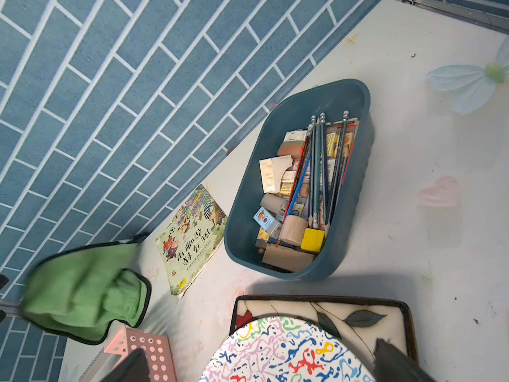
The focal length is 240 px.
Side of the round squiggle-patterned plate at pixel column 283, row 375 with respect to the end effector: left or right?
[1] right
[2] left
1
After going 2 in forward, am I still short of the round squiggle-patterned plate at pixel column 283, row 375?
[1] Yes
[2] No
1
